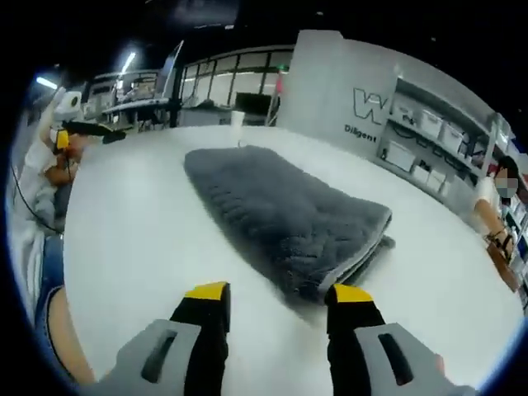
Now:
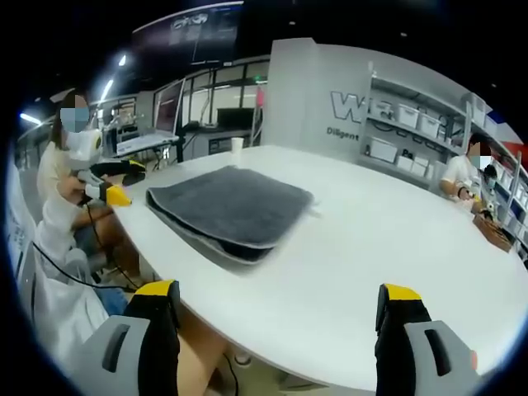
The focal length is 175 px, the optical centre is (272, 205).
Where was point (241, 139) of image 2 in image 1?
[242, 114]
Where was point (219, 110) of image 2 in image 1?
[238, 93]
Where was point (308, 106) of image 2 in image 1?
[328, 100]
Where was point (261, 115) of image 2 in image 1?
[279, 102]
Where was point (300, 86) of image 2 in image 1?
[323, 78]
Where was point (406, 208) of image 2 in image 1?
[422, 214]
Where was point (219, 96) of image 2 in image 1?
[240, 81]
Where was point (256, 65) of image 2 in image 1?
[280, 54]
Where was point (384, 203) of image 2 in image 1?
[396, 201]
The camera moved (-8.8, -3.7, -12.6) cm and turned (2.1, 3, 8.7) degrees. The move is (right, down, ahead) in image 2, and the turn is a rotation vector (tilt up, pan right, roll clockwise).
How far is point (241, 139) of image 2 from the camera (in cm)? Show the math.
In image 1: (242, 114)
Lens distortion: too large to triangulate
Depth ≈ 92.2 cm
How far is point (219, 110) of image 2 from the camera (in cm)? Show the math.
In image 1: (238, 93)
Lens distortion: too large to triangulate
Depth ≈ 358.5 cm
